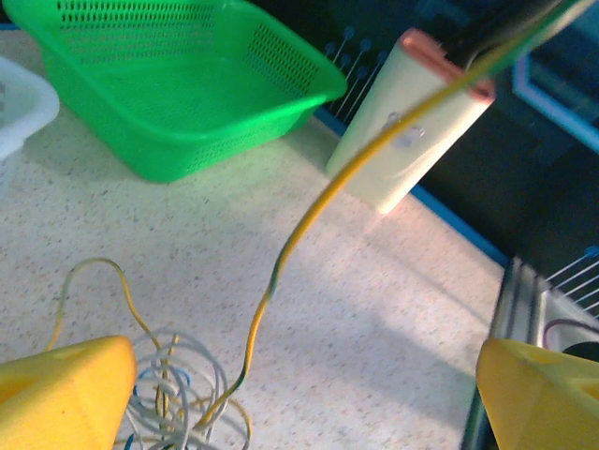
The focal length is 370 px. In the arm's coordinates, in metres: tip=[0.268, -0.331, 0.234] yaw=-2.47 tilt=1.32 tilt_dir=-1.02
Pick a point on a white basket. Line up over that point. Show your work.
White basket: pixel (30, 105)
Going straight down, the gripper lands: below the picture
Offset right in the picture ≈ -0.171 m
Offset up in the picture ≈ 0.203 m
Picture right, in the arm's axes = (cos(yaw), sin(yaw)) = (cos(-2.47), sin(-2.47)) = (-0.783, -0.622)
Picture up, in the arm's axes = (-sin(yaw), cos(yaw)) = (0.622, -0.783)
Move = offset right * picture right + offset up * picture up = -0.171 * (-0.783, -0.622) + 0.203 * (0.622, -0.783) = (0.260, -0.053) m
Target = tip + move = (0.268, -0.331) + (0.260, -0.053) = (0.528, -0.384) m
Distance to move = sqrt(0.260^2 + (-0.053)^2) = 0.265 m
Lined up already (within 0.02 m)? 0.265 >= 0.02, so no
